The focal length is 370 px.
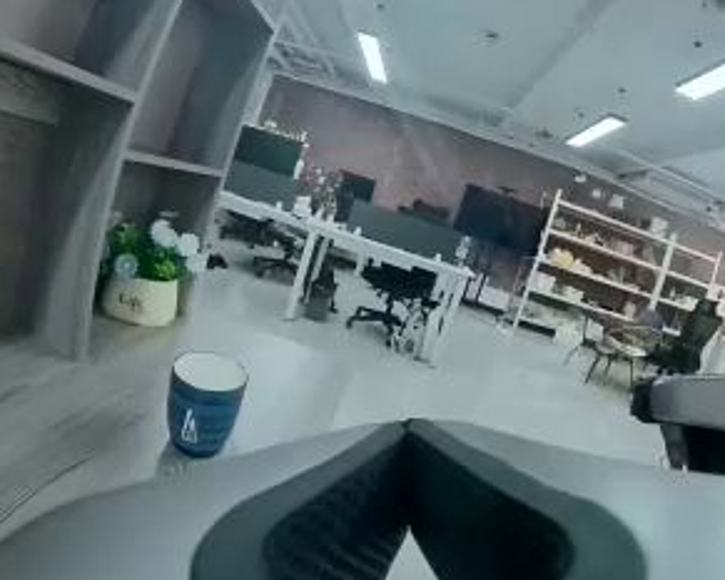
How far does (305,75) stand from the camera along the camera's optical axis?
4.697 m

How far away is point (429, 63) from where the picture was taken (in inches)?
152.00

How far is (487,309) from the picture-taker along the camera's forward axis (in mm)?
4925

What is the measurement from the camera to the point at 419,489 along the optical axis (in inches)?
4.04

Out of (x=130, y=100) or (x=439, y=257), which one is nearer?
(x=130, y=100)

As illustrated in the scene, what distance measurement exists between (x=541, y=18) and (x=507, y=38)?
0.537 m

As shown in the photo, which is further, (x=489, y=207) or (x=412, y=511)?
(x=489, y=207)

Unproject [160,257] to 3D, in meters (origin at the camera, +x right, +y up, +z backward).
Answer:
(-0.328, 0.044, -0.584)

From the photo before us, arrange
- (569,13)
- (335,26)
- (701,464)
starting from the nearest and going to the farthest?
(701,464), (569,13), (335,26)

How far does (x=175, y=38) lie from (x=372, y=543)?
73.2 centimetres

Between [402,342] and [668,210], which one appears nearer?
[402,342]

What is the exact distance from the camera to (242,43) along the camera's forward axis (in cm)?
59.4

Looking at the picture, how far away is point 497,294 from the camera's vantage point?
4.853 m

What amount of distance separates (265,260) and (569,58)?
3597 mm

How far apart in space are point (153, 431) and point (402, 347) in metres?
2.631

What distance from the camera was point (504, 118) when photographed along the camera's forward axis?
4.283m

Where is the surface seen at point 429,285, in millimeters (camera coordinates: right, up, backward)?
(549, 34, -3060)

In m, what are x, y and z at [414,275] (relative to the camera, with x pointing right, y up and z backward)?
(0.428, 0.118, -3.083)

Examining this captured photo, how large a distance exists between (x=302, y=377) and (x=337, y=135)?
15.215ft

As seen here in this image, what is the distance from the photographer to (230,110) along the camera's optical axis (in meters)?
0.622

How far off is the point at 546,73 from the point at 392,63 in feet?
6.657

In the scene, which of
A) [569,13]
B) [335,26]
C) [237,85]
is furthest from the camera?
[335,26]

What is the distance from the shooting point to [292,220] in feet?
9.145
